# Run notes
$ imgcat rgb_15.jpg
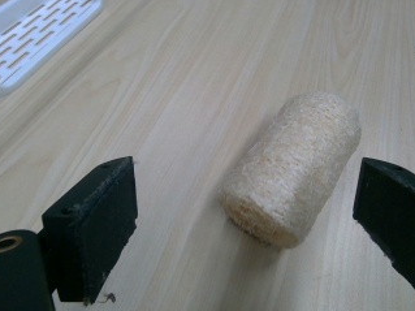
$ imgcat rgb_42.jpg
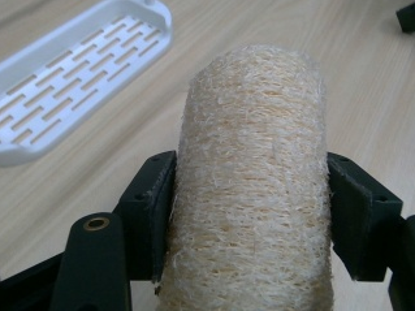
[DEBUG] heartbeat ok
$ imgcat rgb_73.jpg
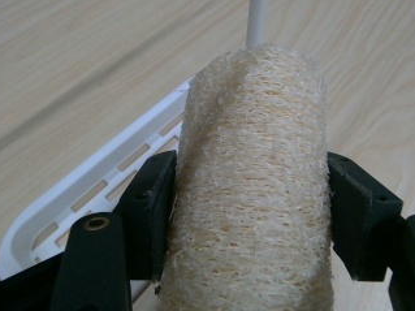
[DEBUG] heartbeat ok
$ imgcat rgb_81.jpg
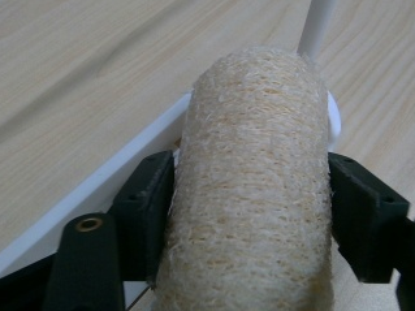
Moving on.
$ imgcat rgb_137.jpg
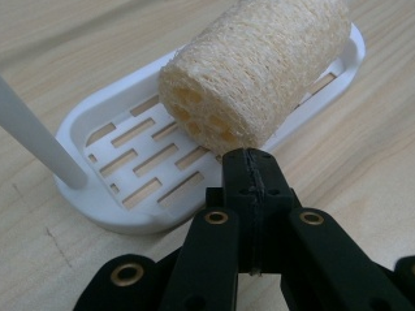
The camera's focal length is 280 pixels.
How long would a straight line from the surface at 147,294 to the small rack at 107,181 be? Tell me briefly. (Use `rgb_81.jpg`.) Around 5 centimetres.
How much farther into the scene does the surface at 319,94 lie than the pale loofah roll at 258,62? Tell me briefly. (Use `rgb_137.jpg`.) Close to 4 centimetres.
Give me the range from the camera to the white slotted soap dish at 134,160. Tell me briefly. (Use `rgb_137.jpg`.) 13 centimetres.
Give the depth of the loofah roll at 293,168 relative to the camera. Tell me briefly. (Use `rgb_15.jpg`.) Estimated at 13 centimetres.
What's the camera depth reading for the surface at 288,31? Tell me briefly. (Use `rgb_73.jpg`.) About 22 centimetres from the camera.
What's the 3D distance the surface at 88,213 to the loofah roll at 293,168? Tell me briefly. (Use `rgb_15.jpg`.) Estimated: 9 centimetres.
